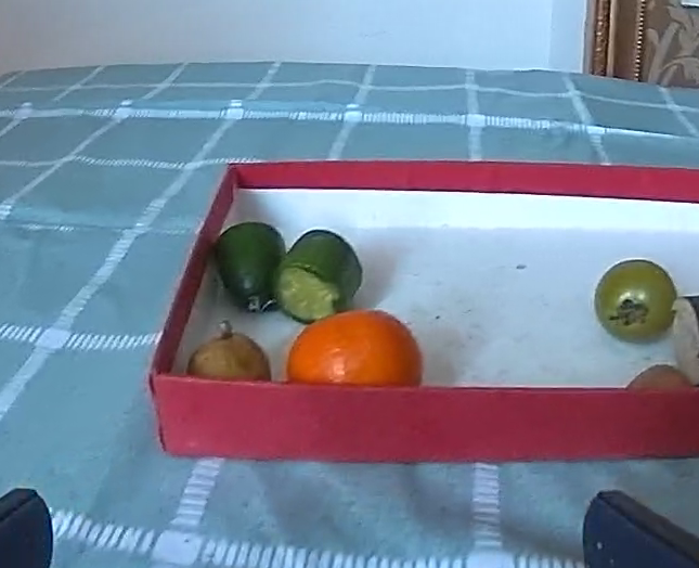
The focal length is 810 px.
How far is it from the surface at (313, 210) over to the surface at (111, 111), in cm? 28.3
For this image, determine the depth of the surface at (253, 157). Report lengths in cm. 51.6
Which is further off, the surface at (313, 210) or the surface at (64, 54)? surface at (64, 54)
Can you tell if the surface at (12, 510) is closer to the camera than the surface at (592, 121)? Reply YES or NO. YES
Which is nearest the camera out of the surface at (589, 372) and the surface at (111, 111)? surface at (589, 372)
